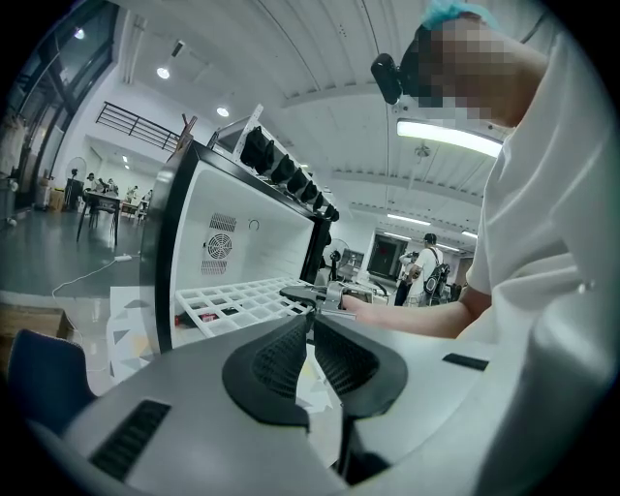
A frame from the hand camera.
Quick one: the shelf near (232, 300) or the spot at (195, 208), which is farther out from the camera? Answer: spot at (195, 208)
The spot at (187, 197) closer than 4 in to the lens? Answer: no
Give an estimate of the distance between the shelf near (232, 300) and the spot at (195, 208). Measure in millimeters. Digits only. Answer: 266
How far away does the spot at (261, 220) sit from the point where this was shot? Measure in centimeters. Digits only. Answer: 52.6
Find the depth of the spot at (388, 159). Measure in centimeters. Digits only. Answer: 212.2
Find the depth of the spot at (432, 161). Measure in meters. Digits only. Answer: 1.689
